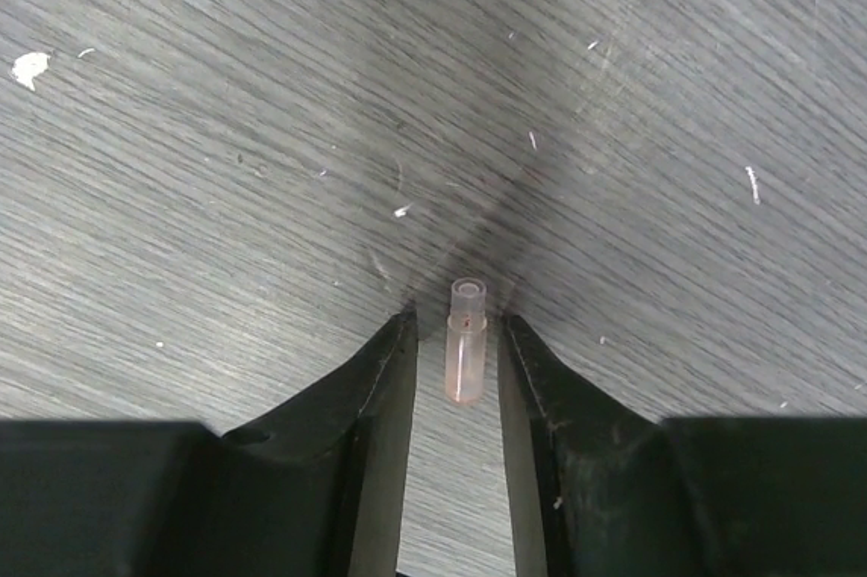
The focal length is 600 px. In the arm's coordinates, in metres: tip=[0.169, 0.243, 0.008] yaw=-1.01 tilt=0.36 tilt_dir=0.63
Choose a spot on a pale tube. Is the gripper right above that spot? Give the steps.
Pale tube: at (467, 309)
Spot straight below the gripper: (456, 326)
Offset right in the picture ≈ 0.003 m
Offset up in the picture ≈ 0.007 m
Picture right, in the arm's axes = (cos(yaw), sin(yaw)) = (cos(-1.01), sin(-1.01)) = (0.532, -0.847)
Picture up, in the arm's axes = (-sin(yaw), cos(yaw)) = (0.847, 0.532)
Move = offset right × picture right + offset up × picture up = 0.003 × (0.532, -0.847) + 0.007 × (0.847, 0.532) = (0.008, 0.001) m
Target = tip + move = (0.169, 0.243) + (0.008, 0.001) = (0.177, 0.244) m
Distance to move = √(0.008² + 0.001²) = 0.008 m
Lined up (within 0.02 m)? 0.008 < 0.02, so yes
